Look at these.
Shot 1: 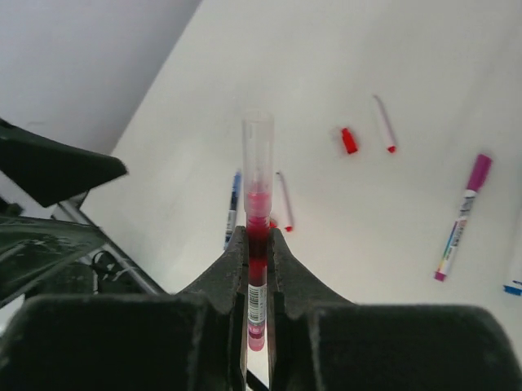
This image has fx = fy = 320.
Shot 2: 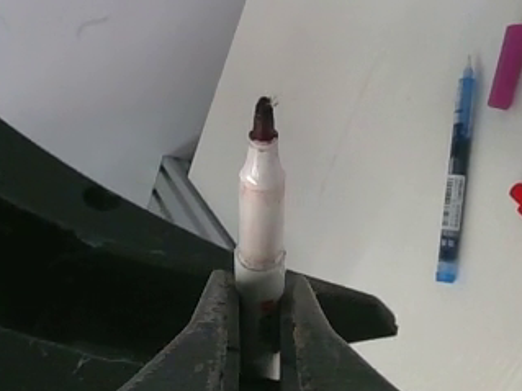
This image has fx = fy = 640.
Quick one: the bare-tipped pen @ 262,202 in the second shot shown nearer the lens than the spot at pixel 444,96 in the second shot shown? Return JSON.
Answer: {"estimate": true}
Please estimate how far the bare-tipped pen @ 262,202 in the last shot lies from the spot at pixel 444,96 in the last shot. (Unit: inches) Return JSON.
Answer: {"estimate_in": 11.0}
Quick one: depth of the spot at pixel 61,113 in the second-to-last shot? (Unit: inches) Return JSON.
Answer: {"estimate_in": 23.9}
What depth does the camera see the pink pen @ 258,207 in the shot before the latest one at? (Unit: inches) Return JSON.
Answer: {"estimate_in": 5.1}
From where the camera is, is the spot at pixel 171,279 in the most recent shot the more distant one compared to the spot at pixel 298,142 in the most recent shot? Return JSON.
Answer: {"estimate": false}
